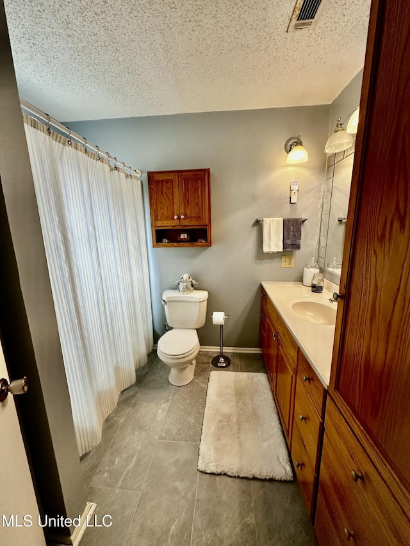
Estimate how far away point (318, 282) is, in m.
1.793
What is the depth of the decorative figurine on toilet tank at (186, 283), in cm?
212.5
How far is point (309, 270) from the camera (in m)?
1.961
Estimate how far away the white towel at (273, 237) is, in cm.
203.1
